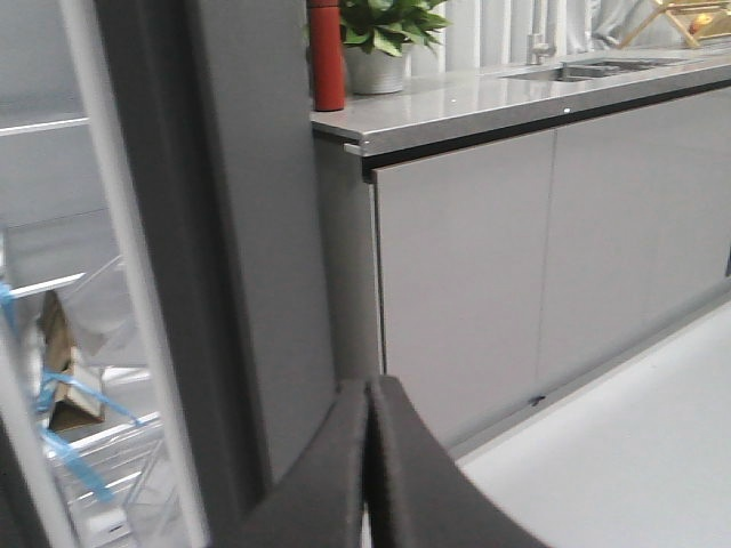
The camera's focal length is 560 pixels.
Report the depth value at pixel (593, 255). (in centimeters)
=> about 147.0 cm
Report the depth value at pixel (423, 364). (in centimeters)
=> about 120.6 cm
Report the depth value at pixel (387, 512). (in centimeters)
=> about 7.6 cm
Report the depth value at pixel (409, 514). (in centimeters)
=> about 6.8 cm
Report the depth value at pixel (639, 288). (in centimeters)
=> about 162.1 cm
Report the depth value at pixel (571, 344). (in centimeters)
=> about 148.9 cm
